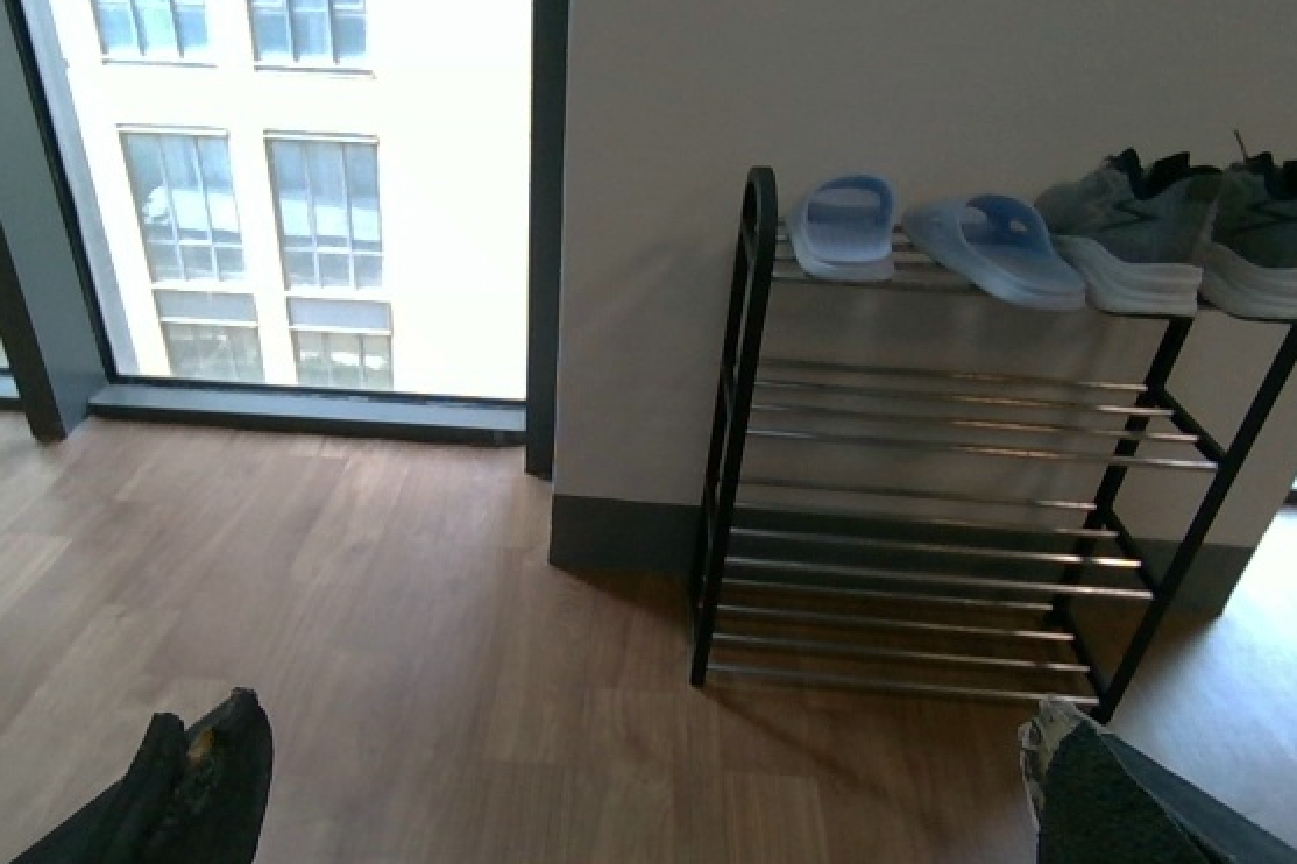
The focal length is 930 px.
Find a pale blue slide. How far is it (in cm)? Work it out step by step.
Position in the image: (988, 236)
Edge pixels: (977, 286), (1028, 205)
Apparent span = sqrt((1028 - 977)^2 + (286 - 205)^2) = 96 px
Physical span ≈ 8.2 cm
Distance from the camera = focal length * physical span / apparent span = 930 * 8.2 / 96 = 79.4 cm
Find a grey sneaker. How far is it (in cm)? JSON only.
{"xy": [1128, 224], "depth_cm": 75.9}
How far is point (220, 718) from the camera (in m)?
0.09
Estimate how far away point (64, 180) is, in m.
1.48
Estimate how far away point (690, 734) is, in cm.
94.5
